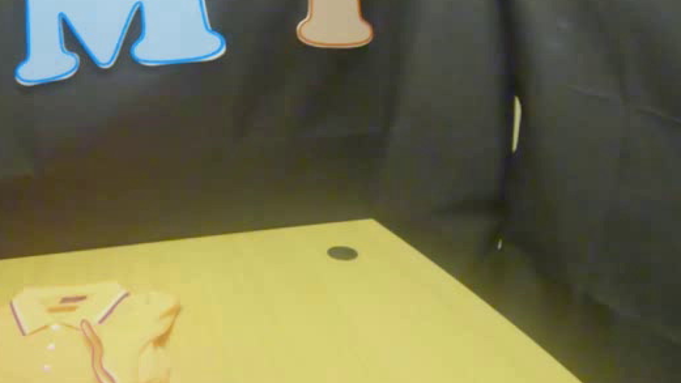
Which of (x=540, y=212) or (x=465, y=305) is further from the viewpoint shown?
(x=540, y=212)

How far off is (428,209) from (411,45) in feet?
1.187

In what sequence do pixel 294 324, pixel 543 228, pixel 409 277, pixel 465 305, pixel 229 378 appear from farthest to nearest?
1. pixel 543 228
2. pixel 409 277
3. pixel 465 305
4. pixel 294 324
5. pixel 229 378

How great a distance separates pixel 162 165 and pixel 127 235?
0.159 meters

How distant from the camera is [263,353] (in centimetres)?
41.4

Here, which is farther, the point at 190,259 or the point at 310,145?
the point at 310,145

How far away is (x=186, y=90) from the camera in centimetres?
63.0

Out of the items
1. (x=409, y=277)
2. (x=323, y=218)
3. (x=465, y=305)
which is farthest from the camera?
(x=323, y=218)

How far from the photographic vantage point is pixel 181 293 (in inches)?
20.67

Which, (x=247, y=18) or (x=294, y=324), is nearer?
(x=294, y=324)

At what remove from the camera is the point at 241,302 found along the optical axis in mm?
517

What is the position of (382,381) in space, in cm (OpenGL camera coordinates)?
(5.4, -21.1, -38.7)

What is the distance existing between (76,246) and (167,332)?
1.100ft

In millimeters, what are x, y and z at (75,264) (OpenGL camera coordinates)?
(-429, -127, -572)

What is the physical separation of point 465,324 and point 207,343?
323 mm

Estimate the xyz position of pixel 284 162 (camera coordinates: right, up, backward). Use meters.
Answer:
(-0.098, 0.058, -0.746)

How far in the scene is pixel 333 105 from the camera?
2.453 ft

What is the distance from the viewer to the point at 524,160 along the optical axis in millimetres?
757

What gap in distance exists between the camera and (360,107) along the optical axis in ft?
2.526

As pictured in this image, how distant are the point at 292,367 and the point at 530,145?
625 millimetres

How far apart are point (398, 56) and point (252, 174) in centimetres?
37.7

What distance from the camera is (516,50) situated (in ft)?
2.466

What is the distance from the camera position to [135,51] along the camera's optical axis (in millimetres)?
576
